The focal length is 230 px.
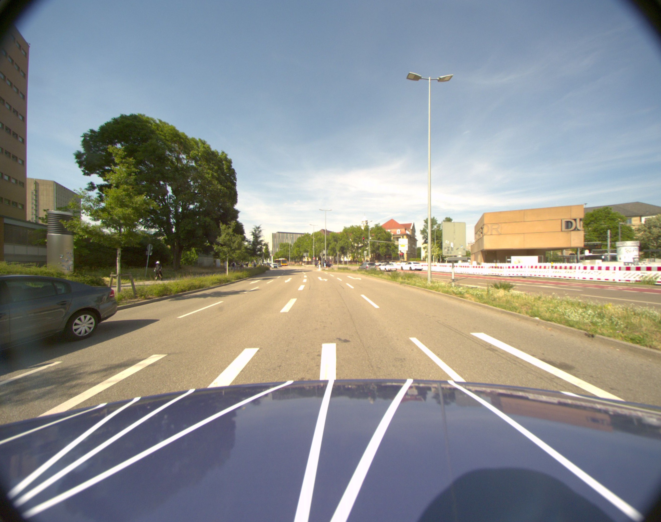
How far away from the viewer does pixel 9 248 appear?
18093 millimetres

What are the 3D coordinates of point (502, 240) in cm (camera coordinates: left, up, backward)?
(-2117, 282, -2875)

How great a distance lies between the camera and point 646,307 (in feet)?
25.7

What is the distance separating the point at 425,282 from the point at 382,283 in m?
3.76

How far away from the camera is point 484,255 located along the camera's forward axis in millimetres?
32590

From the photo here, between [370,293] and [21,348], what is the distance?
412 inches

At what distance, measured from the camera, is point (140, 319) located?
737 centimetres

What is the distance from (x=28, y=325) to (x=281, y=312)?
17.4 feet

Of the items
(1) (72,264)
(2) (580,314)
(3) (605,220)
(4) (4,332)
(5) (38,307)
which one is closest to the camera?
(4) (4,332)

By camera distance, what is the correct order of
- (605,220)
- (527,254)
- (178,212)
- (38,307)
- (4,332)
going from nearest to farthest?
(4,332) → (38,307) → (178,212) → (527,254) → (605,220)

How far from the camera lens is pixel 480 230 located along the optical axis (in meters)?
34.2

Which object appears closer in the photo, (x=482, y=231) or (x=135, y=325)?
(x=135, y=325)

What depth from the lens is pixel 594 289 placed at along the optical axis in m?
12.1

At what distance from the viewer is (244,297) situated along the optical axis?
11596mm

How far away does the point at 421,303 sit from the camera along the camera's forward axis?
8.73 meters

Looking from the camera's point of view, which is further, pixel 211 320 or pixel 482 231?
pixel 482 231

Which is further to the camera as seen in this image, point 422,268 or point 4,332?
point 422,268

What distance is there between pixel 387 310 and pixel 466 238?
6470 millimetres

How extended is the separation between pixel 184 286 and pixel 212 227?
51.2 feet

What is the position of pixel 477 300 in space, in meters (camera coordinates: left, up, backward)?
(-4.84, -1.23, -7.69)

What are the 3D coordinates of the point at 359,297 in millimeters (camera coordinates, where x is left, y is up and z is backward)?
(-1260, -1552, -10713)

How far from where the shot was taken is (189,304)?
9.97 meters

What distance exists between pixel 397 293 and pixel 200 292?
1136 centimetres
